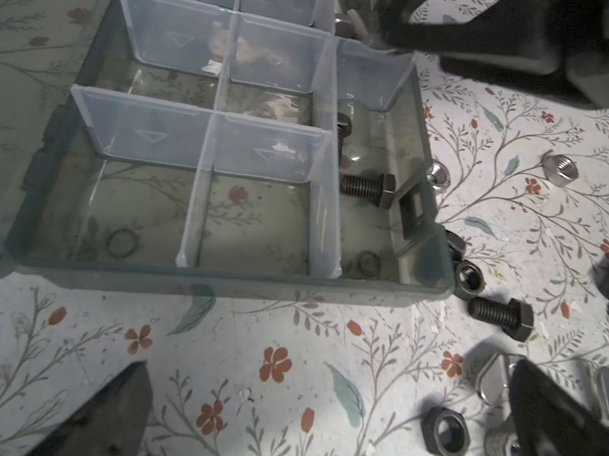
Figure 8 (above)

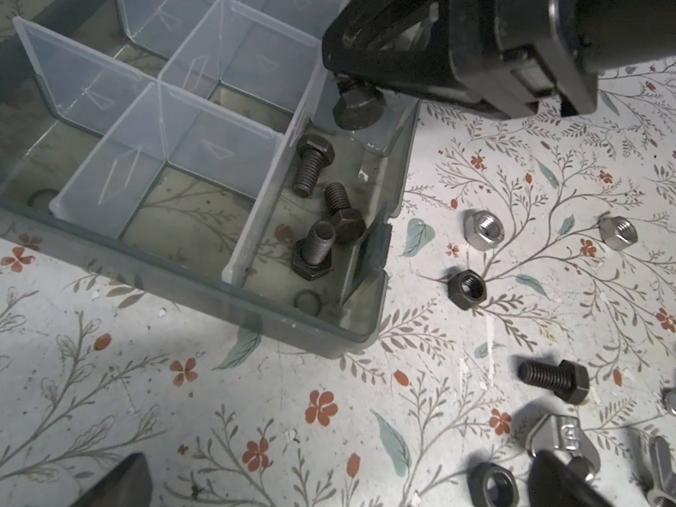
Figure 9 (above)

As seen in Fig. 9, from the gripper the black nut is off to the right.
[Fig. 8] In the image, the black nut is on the right.
